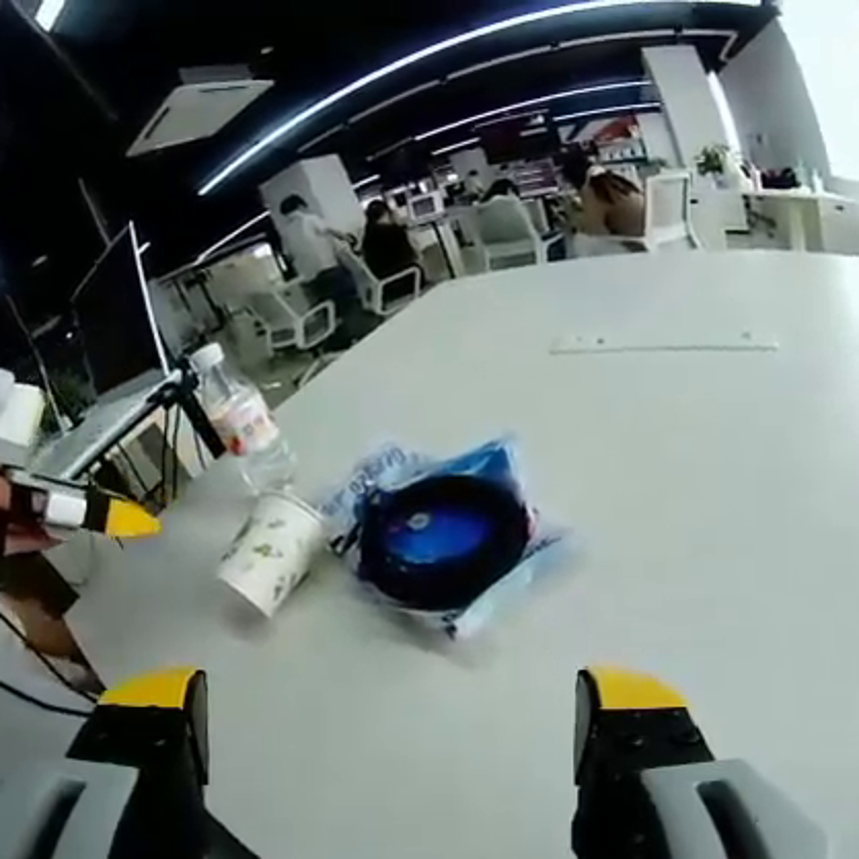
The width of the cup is 5.5 centimetres.
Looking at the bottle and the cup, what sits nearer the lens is the cup.
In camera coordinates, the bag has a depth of 28.3 centimetres.
